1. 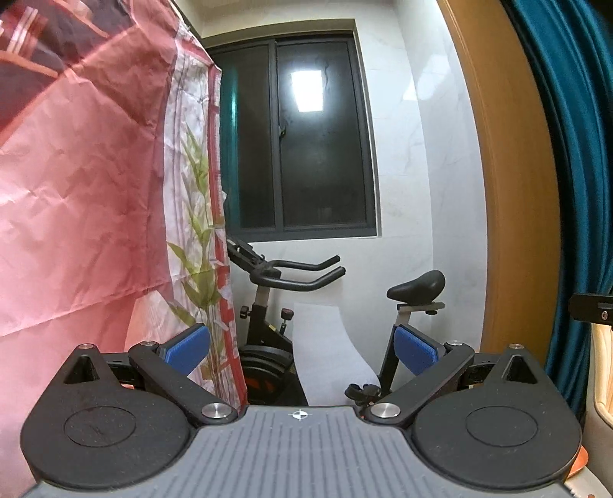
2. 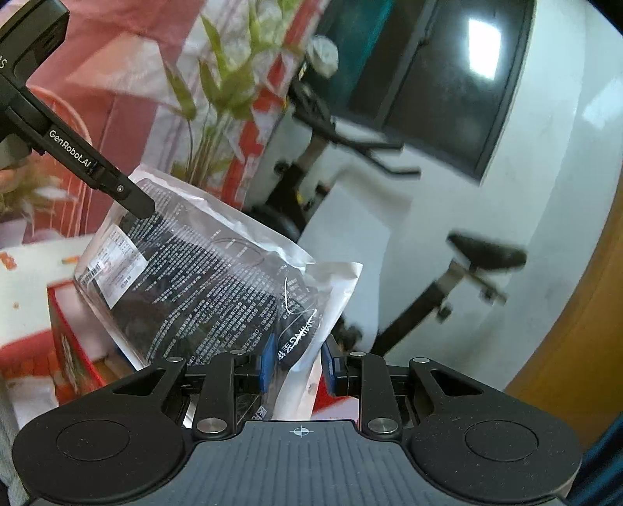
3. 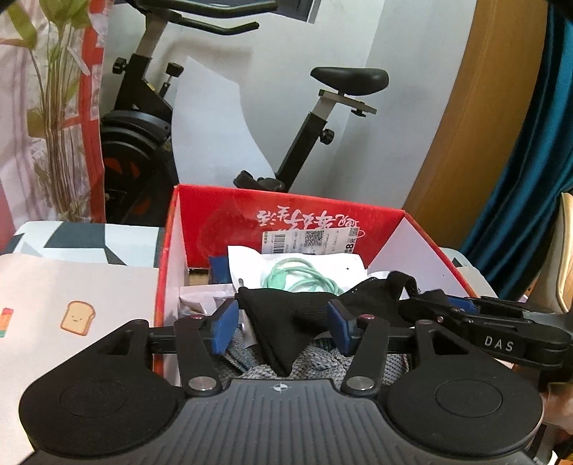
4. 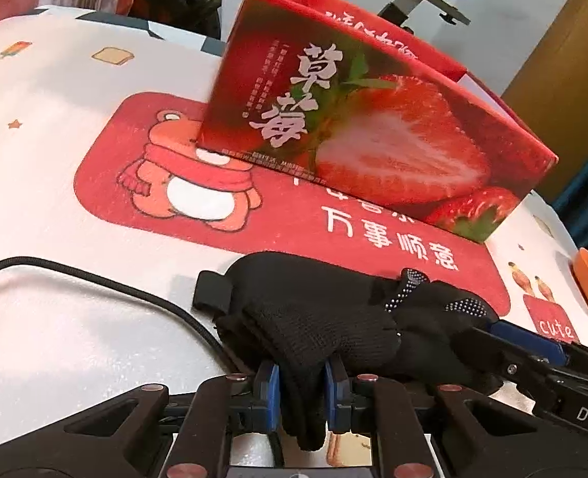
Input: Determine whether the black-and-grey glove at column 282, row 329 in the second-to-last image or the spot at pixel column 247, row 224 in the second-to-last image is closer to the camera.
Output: Of the two, the black-and-grey glove at column 282, row 329 in the second-to-last image and the spot at pixel column 247, row 224 in the second-to-last image, the one nearest the camera is the black-and-grey glove at column 282, row 329 in the second-to-last image.
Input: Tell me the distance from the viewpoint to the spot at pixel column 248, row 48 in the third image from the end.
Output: The range from the camera to the spot at pixel column 248, row 48 in the third image from the end is 0.553 meters.
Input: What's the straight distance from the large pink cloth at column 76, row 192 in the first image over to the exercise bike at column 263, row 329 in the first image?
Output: The segment joining the large pink cloth at column 76, row 192 in the first image and the exercise bike at column 263, row 329 in the first image has a length of 0.908 meters.
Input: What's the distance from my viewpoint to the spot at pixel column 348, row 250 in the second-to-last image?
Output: Seen from the camera, the spot at pixel column 348, row 250 in the second-to-last image lies at a depth of 0.361 meters.
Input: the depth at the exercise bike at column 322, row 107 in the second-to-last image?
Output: From the lens, the exercise bike at column 322, row 107 in the second-to-last image is about 0.754 meters away.
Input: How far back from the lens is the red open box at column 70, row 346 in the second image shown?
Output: The distance from the camera to the red open box at column 70, row 346 in the second image shown is 0.186 meters.
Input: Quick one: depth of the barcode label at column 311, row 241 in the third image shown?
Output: Relative to the camera, the barcode label at column 311, row 241 in the third image shown sits at a depth of 0.336 meters.
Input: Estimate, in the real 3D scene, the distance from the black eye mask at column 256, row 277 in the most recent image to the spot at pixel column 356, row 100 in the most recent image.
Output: The distance from the black eye mask at column 256, row 277 in the most recent image to the spot at pixel column 356, row 100 in the most recent image is 0.147 meters.
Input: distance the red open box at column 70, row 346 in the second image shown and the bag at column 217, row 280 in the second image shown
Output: The Euclidean distance from the red open box at column 70, row 346 in the second image shown to the bag at column 217, row 280 in the second image shown measures 0.156 meters.
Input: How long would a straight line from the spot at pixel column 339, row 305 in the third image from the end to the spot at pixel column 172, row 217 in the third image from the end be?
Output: Between the spot at pixel column 339, row 305 in the third image from the end and the spot at pixel column 172, row 217 in the third image from the end, the distance is 0.140 meters.
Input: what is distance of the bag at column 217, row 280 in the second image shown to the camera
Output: The depth of the bag at column 217, row 280 in the second image shown is 0.179 meters.
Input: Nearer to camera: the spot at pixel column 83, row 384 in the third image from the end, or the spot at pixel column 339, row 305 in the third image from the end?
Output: In the depth comparison of the spot at pixel column 83, row 384 in the third image from the end and the spot at pixel column 339, row 305 in the third image from the end, the closer one is the spot at pixel column 339, row 305 in the third image from the end.
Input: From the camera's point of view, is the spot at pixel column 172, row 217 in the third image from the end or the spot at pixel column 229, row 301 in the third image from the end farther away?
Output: Between the spot at pixel column 172, row 217 in the third image from the end and the spot at pixel column 229, row 301 in the third image from the end, the one that lies farther from the camera is the spot at pixel column 172, row 217 in the third image from the end.
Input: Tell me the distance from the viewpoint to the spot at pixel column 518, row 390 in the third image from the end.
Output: From where the picture was taken, the spot at pixel column 518, row 390 in the third image from the end is about 0.408 meters away.
